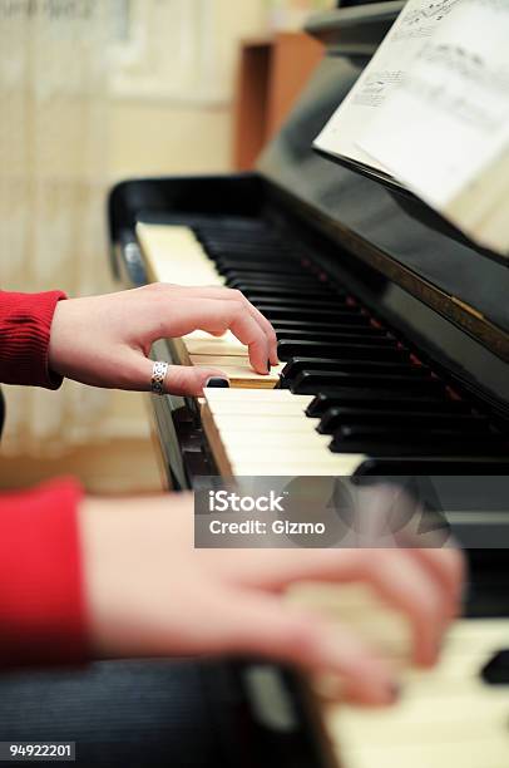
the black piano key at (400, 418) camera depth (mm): 641
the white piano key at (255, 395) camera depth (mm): 683
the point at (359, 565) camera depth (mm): 436
